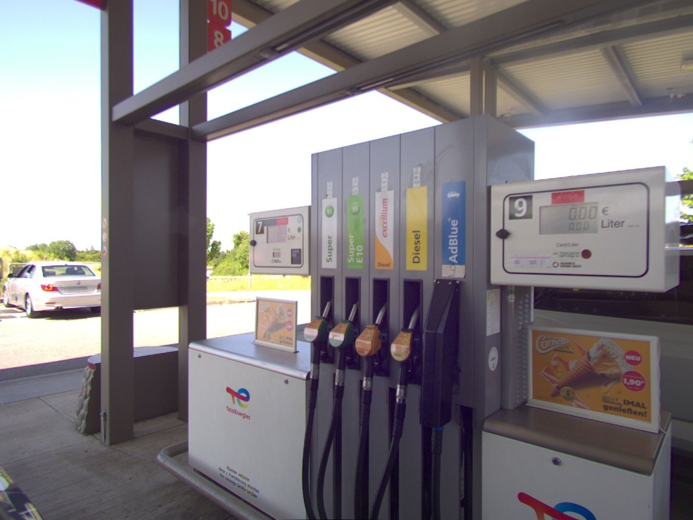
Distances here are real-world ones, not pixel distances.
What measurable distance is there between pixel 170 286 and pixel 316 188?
8.62 ft

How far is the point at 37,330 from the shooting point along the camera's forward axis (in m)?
9.41

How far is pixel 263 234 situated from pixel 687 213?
1859mm

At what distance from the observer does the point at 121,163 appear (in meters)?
3.48

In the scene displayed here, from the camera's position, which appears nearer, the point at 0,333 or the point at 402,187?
the point at 402,187

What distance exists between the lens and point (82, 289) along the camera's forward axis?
11.4m

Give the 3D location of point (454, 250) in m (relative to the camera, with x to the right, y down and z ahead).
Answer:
(0.40, -0.03, 1.60)

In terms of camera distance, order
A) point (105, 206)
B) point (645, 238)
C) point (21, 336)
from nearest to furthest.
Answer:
point (645, 238) → point (105, 206) → point (21, 336)

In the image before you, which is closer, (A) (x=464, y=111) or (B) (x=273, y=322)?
(A) (x=464, y=111)

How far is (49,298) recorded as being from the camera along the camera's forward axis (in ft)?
36.4

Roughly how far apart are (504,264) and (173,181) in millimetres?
3452

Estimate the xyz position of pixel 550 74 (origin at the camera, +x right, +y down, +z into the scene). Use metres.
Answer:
(0.67, -0.59, 1.43)

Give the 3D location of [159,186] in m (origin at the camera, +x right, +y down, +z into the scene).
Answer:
(-1.73, -0.65, 3.93)

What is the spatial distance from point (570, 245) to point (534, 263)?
122 mm

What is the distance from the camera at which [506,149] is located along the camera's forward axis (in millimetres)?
1569

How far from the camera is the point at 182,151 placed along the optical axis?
402cm

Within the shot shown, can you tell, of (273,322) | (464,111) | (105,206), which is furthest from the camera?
(273,322)

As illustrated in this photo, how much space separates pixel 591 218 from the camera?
1.26 metres

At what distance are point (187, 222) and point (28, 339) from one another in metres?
6.69

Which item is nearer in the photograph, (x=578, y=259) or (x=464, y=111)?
(x=578, y=259)

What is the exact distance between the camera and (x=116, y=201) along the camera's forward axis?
11.3 feet

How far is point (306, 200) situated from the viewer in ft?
6.89

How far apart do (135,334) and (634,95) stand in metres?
9.53
